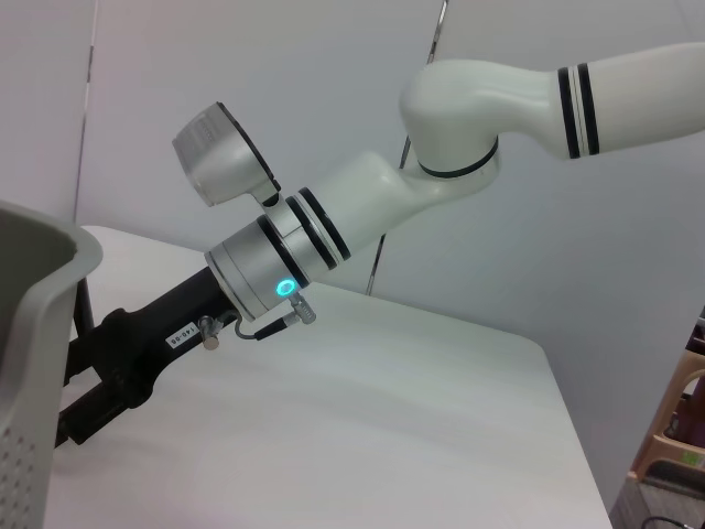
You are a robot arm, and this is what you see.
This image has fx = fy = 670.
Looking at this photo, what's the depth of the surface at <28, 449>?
Approximately 26.4 centimeters
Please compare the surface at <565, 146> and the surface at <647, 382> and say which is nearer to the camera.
The surface at <565, 146>
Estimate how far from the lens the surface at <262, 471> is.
Approximately 46.1 centimeters
